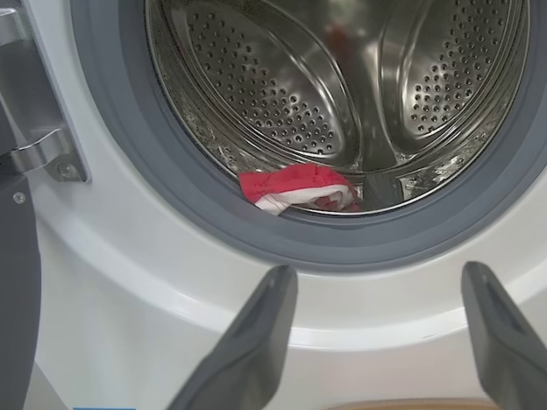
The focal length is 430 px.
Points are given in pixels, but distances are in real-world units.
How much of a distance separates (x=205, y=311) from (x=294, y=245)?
0.329ft

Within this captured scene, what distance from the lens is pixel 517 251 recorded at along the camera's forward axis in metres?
0.322

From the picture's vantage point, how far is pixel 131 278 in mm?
379

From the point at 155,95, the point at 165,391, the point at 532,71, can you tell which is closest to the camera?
the point at 532,71

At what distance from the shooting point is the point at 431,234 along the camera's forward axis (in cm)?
32.9

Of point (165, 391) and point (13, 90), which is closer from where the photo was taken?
point (13, 90)

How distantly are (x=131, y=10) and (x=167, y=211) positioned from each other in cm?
13.9

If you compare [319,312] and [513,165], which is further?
[319,312]

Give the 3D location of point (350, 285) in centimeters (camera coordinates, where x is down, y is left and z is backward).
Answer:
(7.1, -6.6, -36.8)

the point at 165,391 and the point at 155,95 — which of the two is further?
the point at 165,391

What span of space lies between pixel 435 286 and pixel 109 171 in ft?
0.897

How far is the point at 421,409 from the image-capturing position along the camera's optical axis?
40.4cm

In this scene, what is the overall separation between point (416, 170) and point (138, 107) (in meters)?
0.228

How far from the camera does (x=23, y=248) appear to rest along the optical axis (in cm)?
30.8

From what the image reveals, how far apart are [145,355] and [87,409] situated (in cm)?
12.1

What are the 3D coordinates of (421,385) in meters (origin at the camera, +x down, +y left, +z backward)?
(0.182, -0.145, -0.398)

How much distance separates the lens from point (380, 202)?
383mm

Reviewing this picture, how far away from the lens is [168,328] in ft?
1.294

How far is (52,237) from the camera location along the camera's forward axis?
0.363m

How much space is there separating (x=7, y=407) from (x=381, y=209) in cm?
30.2

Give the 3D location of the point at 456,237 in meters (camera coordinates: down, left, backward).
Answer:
(0.026, -0.147, -0.325)

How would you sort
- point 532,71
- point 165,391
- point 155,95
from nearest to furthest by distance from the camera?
point 532,71, point 155,95, point 165,391

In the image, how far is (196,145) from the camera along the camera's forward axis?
386mm
